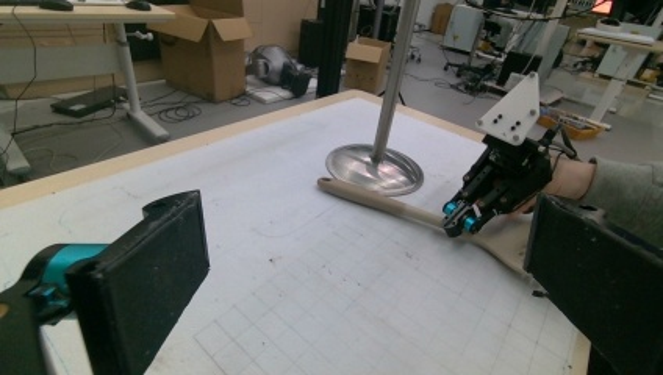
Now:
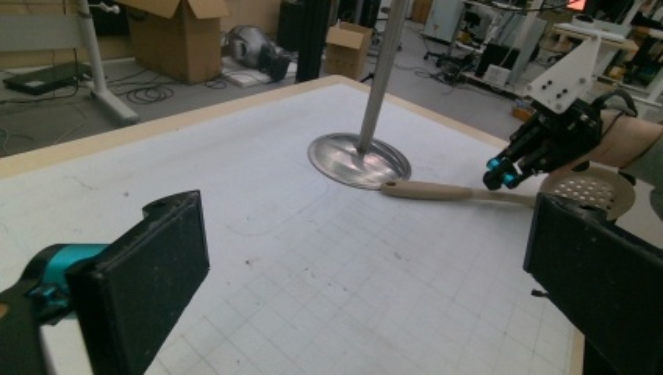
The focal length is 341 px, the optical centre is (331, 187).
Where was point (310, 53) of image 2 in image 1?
[329, 69]
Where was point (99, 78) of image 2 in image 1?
[134, 100]
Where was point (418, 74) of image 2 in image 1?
[438, 85]
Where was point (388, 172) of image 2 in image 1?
[402, 180]
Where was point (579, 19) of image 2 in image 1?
[604, 23]
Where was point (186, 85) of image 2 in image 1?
[213, 103]
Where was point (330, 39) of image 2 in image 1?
[350, 55]
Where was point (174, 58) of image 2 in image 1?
[201, 78]
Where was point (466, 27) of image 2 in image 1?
[487, 36]
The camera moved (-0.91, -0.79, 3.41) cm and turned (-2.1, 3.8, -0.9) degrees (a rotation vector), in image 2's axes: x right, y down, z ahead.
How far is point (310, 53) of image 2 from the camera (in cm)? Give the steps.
Same point in image 1: (329, 69)
Lens distortion: small
Without the rotation = (329, 69) rotated by (2.1, -3.8, 0.9) degrees = (308, 54)
Shift in x = 308 − 310 = -2 px, too small to triangulate
Estimated depth ≈ 179.6 cm
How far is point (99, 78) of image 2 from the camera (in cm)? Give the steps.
Same point in image 1: (134, 100)
Lens distortion: small
Without the rotation = (134, 100) rotated by (2.1, -3.8, 0.9) degrees = (102, 79)
Shift in x = 102 − 99 = 3 px, too small to triangulate
Estimated depth ≈ 170.4 cm
